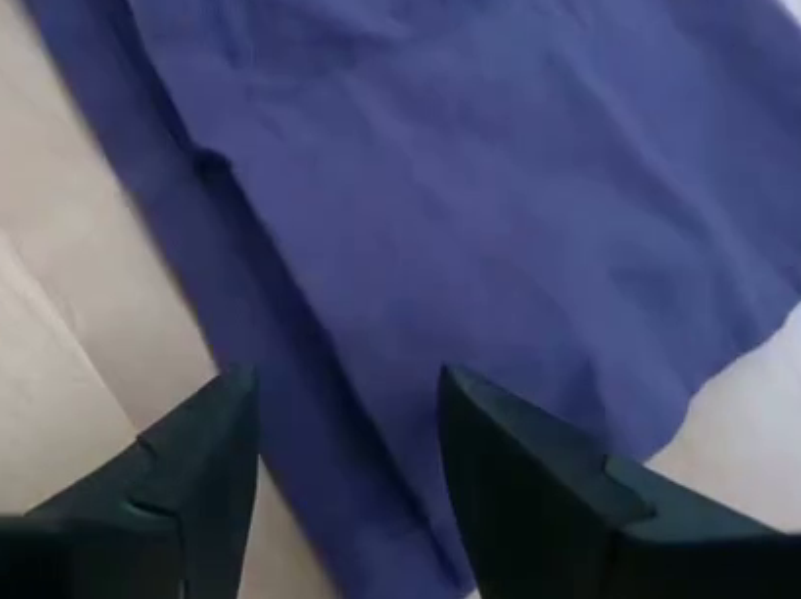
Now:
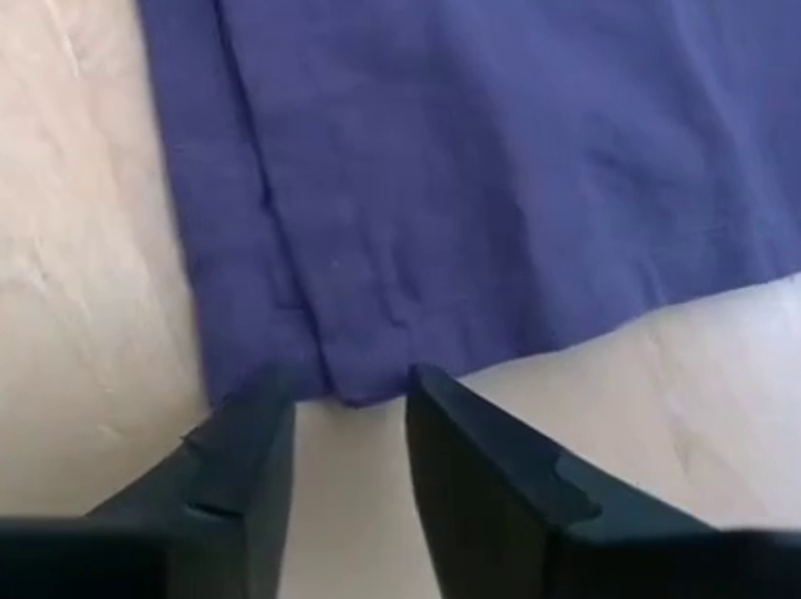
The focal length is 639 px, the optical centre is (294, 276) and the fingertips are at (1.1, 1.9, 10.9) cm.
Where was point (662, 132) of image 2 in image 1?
[655, 233]
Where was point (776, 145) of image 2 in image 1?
[736, 214]
